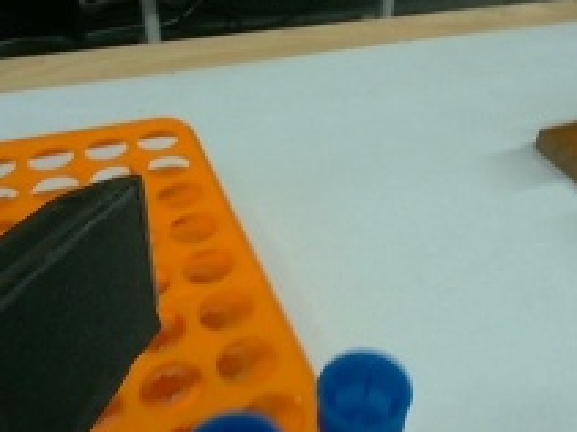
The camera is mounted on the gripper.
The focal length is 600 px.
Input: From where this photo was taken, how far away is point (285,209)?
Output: roughly 32.5 centimeters
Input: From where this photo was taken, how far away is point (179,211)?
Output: roughly 24.8 centimeters
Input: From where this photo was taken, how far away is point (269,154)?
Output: roughly 36.4 centimeters
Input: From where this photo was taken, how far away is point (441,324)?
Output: roughly 26.2 centimeters
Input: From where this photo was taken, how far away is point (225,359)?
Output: roughly 19.4 centimeters
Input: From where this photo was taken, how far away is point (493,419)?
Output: roughly 22.6 centimeters
